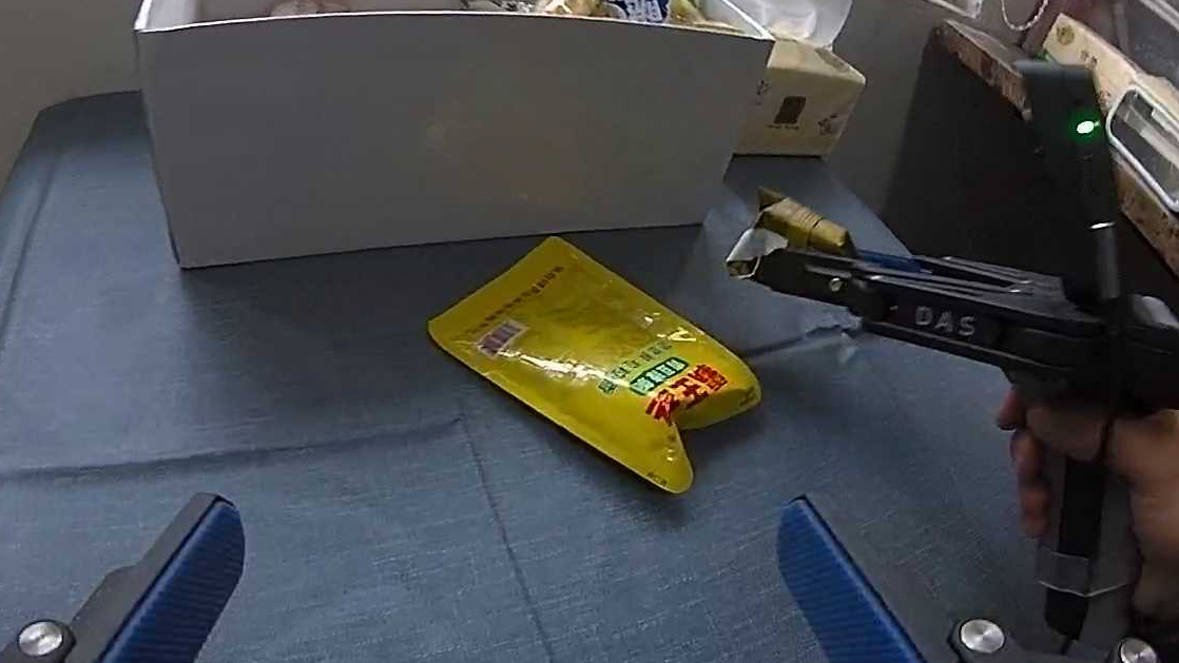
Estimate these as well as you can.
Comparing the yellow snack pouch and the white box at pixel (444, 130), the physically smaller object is the yellow snack pouch.
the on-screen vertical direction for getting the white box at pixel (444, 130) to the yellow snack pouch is down
